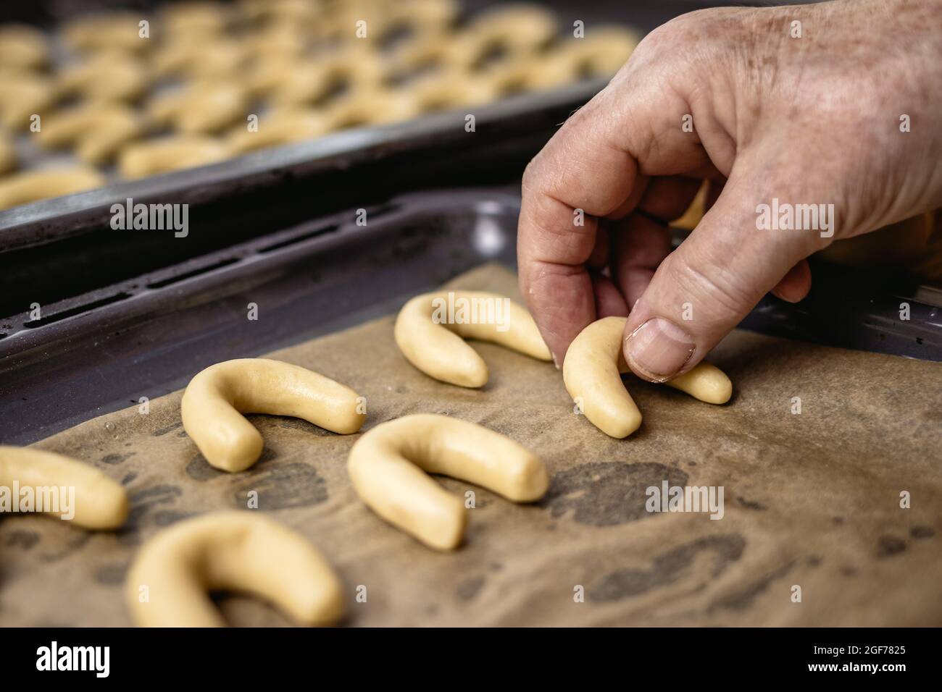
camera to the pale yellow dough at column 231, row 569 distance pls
289 millimeters.
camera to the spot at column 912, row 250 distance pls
381 millimeters.
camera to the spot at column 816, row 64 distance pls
314 millimeters.
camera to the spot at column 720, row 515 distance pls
312 millimeters.
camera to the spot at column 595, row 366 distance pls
351 millimeters.
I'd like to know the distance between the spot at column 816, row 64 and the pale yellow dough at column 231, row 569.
186 millimeters.
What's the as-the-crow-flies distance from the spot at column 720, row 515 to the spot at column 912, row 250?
121 millimeters.
